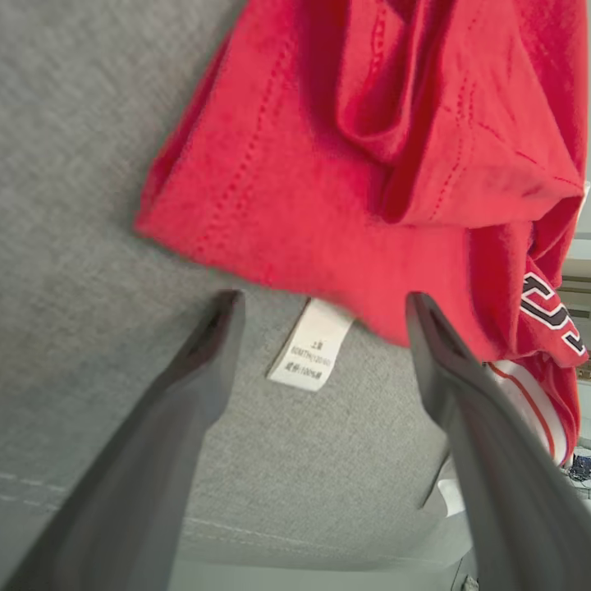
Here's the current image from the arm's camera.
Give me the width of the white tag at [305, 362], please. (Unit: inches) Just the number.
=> 1.1
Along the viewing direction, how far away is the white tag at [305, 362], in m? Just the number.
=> 0.126
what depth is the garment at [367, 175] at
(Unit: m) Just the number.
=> 0.112
